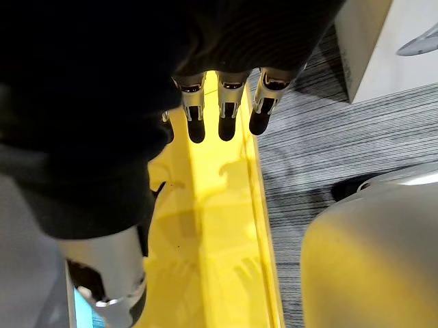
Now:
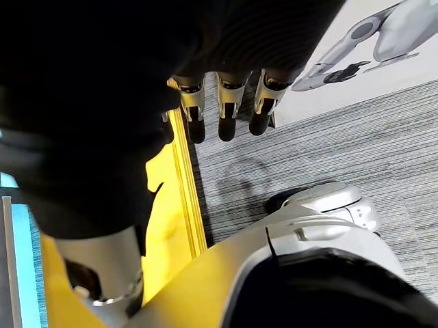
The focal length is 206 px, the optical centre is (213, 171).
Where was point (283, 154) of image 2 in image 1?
[359, 135]
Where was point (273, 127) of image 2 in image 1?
[348, 103]
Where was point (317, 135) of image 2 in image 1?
[404, 114]
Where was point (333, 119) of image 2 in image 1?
[426, 95]
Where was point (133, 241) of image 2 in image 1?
on the gripper
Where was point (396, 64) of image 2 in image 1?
out of view
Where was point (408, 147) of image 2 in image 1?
out of view
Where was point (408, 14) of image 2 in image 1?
out of view
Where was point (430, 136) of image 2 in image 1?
out of view
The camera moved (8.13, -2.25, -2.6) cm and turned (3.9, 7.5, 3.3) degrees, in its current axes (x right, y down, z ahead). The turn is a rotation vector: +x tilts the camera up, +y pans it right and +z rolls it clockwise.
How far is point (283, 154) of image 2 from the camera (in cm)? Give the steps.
Same point in image 1: (359, 135)
Lens distortion: small
Corrected for the turn = (359, 135) rotated by (-3.9, -7.5, -3.3) degrees = (319, 145)
Shift in x = 319 - 283 = 36 px
Pixels from centre = 319 - 213 = 106 px
Depth = (focal length * move right - pixels from centre * move ahead) / shift = (206 * 8.13 - 106 * (-2.6)) / 36 = (1674.78 - (-275.6)) / 36 = 1950.38 / 36 = 54.2 cm
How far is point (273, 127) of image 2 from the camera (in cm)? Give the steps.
Same point in image 1: (348, 103)
Lens distortion: small
Corrected for the turn = (348, 103) rotated by (-3.9, -7.5, -3.3) degrees = (307, 116)
Shift in x = 307 - 273 = 34 px
Pixels from centre = 307 - 213 = 94 px
Depth = (focal length * move right - pixels from centre * move ahead) / shift = (206 * 8.13 - 94 * (-2.6)) / 34 = (1674.78 - (-244.4)) / 34 = 1919.18 / 34 = 56.4 cm
